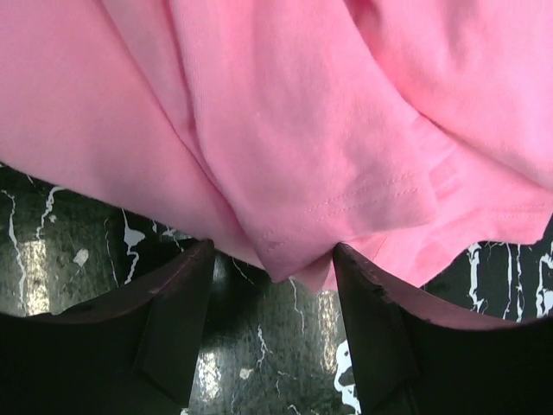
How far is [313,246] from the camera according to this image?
0.140 m

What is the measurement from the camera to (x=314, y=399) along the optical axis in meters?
0.173

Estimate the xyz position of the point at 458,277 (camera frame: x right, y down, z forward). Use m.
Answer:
(0.114, 0.043, 0.212)

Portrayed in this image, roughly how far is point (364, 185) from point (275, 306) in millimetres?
74

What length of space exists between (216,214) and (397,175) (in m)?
0.075

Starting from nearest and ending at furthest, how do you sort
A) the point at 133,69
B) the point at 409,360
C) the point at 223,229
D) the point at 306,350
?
the point at 409,360 < the point at 133,69 < the point at 223,229 < the point at 306,350

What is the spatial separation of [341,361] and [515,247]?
5.98 inches

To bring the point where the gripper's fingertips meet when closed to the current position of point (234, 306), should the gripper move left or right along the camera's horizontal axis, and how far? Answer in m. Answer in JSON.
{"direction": "left", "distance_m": 0.018}

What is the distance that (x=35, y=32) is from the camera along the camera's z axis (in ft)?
0.351

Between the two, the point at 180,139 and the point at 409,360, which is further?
the point at 180,139

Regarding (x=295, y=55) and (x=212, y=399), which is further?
(x=212, y=399)

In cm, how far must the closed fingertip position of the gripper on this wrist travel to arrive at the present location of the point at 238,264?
2.0

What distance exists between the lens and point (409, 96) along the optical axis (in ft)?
0.454

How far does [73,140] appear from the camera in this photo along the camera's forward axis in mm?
119

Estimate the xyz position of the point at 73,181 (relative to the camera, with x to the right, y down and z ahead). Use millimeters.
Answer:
(-76, -11, 124)

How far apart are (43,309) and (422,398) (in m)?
0.135

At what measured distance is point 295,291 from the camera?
0.555ft

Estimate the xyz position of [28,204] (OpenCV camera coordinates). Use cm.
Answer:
(-9.6, -0.2, 12.7)

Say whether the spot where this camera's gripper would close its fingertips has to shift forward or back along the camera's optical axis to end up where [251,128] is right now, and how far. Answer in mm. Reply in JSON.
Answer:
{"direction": "back", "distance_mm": 22}

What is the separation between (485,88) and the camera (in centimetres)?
13.3

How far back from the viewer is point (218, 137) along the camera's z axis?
0.415 feet

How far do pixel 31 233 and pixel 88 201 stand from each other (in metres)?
0.023

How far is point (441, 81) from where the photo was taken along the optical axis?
0.131m

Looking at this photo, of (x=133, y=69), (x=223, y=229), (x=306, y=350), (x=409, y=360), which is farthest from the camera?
(x=306, y=350)

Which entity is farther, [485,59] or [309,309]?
[309,309]

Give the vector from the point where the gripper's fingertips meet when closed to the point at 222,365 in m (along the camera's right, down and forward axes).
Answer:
(-0.024, 0.052, 0.006)

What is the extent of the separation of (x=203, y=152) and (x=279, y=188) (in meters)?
0.032
